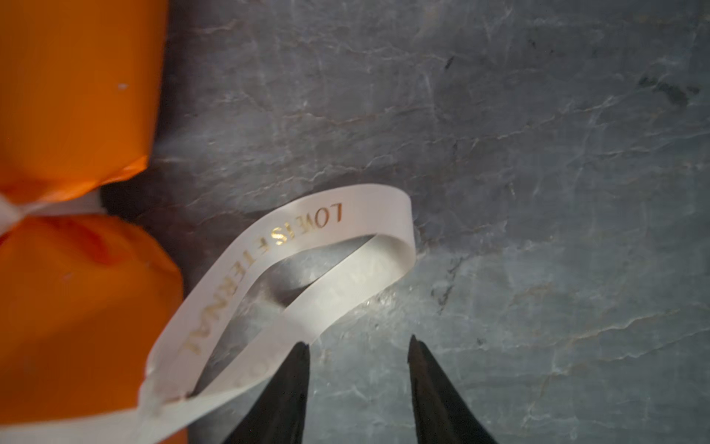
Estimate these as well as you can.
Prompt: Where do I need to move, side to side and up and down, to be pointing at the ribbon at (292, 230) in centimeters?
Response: 3.4 cm left and 2.0 cm up.

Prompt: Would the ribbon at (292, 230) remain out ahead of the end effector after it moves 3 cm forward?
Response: Yes.

